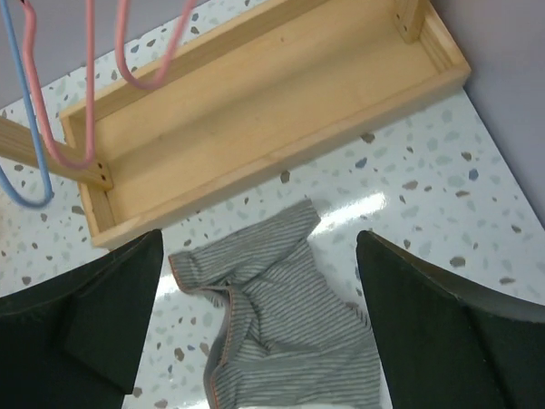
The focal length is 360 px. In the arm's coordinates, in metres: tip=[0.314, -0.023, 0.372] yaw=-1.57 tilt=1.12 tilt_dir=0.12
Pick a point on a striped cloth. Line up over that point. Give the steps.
Striped cloth: pixel (289, 347)
Spot straight below the gripper: (325, 268)
Gap right in the image ≈ -0.051 m
Gap up in the image ≈ -0.104 m
Image right, in the arm's axes = (cos(yaw), sin(yaw)) = (cos(-1.57), sin(-1.57)) = (0.001, -1.000)
Image up, in the arm's axes = (-sin(yaw), cos(yaw)) = (1.000, 0.001)
Move = gap right × image right + gap up × image up = -0.051 × (0.001, -1.000) + (-0.104) × (1.000, 0.001) = (-0.104, 0.051) m
Goal = tip + move = (0.314, -0.023) + (-0.104, 0.051) = (0.210, 0.028) m
Length of the move = √((-0.104)² + 0.051²) = 0.116 m
Lined up already (within 0.02 m)? 0.116 ≥ 0.02, so no
